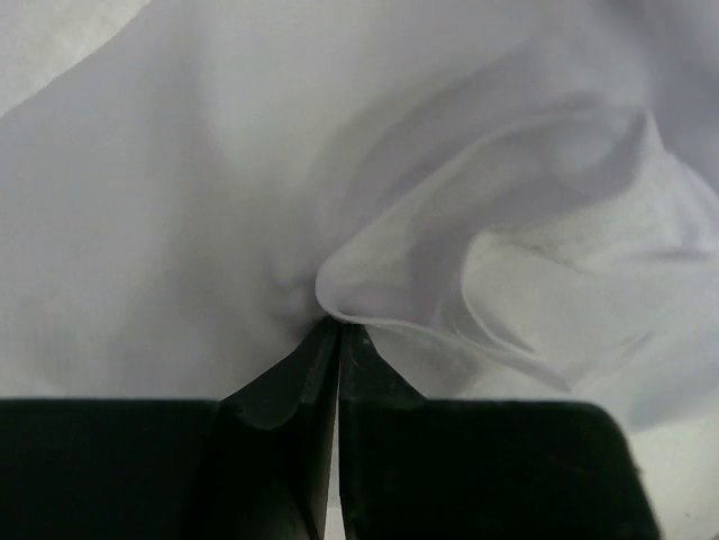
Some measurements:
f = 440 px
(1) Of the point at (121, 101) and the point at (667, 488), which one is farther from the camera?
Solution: point at (667, 488)
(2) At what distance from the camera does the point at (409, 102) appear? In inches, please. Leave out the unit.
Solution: 4.8
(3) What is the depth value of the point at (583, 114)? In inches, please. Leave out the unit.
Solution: 5.2
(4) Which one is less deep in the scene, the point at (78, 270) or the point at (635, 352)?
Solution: point at (78, 270)
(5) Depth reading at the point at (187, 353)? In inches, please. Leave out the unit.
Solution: 5.7
